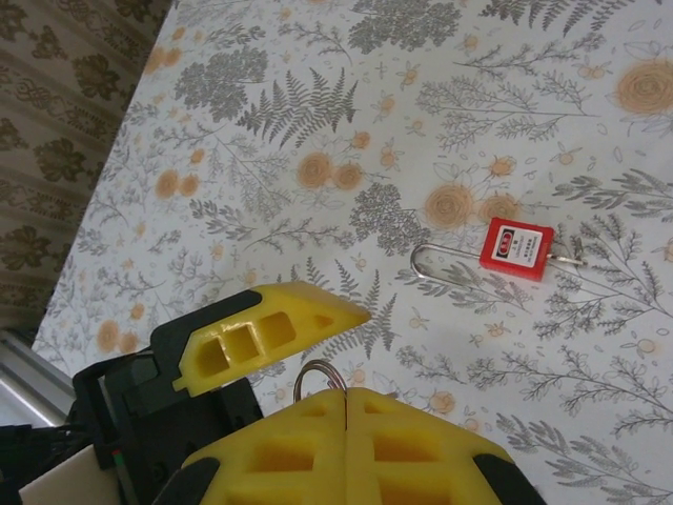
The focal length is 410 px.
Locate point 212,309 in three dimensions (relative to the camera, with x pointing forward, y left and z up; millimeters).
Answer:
(135, 42, -19)

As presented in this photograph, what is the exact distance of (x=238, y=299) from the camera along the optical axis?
5.36 inches

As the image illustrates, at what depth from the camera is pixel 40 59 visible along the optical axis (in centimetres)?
56.5

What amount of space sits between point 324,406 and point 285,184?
378 millimetres

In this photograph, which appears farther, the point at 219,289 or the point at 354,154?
the point at 219,289

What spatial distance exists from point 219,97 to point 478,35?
0.316 meters

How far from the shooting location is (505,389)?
304mm

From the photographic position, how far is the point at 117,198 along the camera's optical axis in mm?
562

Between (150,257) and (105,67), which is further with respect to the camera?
(105,67)

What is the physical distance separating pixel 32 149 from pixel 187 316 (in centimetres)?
61.6

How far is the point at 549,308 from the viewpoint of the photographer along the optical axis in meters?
0.304

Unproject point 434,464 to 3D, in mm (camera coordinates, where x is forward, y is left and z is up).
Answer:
(63, -15, -33)

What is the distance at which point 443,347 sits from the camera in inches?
13.02

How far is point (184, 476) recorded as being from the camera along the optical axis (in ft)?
0.194

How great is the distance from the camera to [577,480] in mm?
273

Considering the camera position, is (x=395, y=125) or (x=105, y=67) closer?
(x=395, y=125)

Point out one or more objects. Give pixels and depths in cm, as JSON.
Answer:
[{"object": "red padlock", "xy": [515, 249], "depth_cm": 30.5}]

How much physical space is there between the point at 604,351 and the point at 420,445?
0.275 meters
